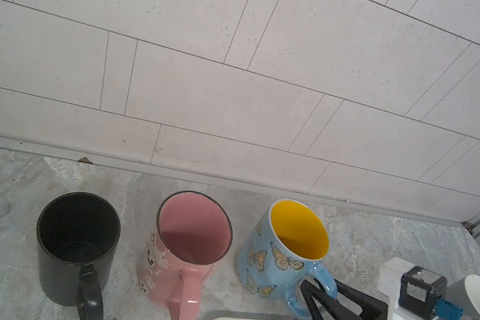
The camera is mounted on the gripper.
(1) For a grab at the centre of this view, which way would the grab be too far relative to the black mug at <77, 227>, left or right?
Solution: right
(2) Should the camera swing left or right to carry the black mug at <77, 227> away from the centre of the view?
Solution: right
